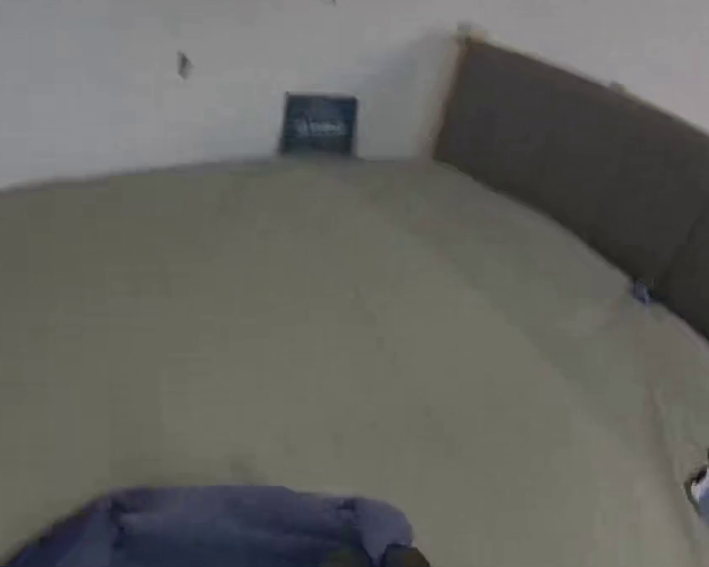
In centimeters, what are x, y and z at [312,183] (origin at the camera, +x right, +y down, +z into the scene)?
(-7.1, -16.8, 78.7)

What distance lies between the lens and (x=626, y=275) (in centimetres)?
68.4

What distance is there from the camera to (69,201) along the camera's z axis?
2.027ft

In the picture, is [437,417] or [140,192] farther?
[140,192]

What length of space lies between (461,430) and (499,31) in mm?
1136

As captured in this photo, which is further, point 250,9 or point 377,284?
point 250,9

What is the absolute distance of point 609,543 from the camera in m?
0.307

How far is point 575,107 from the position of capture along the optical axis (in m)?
0.743

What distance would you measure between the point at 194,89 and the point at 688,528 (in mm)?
994

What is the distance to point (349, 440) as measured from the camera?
352 mm

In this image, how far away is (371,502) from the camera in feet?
0.994

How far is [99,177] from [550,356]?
71.2cm

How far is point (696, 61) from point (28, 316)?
2173 mm

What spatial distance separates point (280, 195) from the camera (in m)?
0.722

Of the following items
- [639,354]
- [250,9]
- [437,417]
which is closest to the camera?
[437,417]

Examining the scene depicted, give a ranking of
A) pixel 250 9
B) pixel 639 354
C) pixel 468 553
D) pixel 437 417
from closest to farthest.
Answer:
1. pixel 468 553
2. pixel 437 417
3. pixel 639 354
4. pixel 250 9

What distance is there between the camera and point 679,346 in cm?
55.7

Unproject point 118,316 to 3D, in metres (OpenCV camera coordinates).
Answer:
(-0.227, 0.026, 0.423)

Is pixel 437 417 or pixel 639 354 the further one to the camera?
pixel 639 354

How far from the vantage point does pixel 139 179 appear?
2.330 ft

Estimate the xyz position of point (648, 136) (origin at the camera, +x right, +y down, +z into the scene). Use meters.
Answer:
(0.460, -0.250, 0.647)

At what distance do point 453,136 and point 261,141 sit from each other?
0.404 meters

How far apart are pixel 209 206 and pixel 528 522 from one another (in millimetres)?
561
